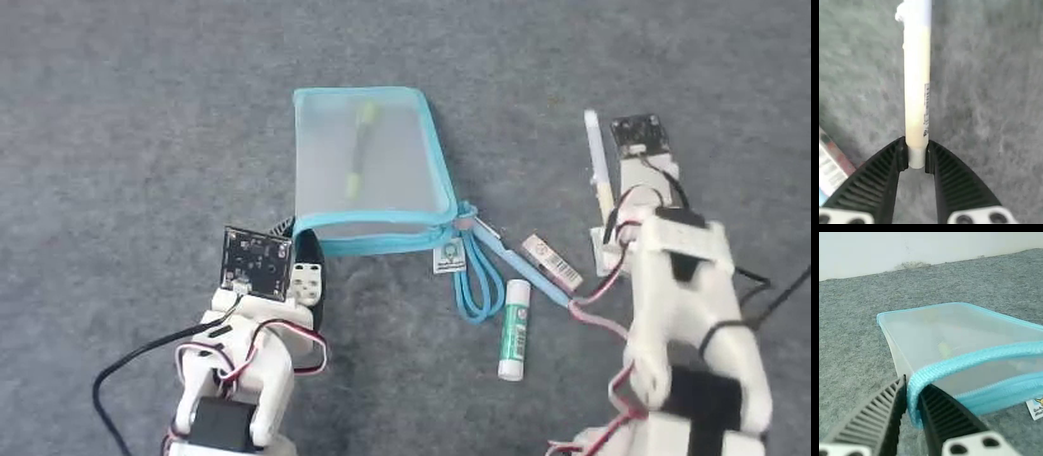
true distance the point at (1006,205) to the slim white pen at (918,83) (cm): 10.2
true distance the point at (888,53) to the point at (897,196) (cm): 8.8
true distance the point at (1005,197) to the point at (877,60) (cm): 11.9
true distance the point at (901,180) to the point at (857,217) (cm): 6.3
the slim white pen at (918,83) depth (cm): 10.3
the point at (901,180)/the point at (857,217) closer to camera: point at (857,217)
the point at (897,196) z distance from camera (cm): 13.5
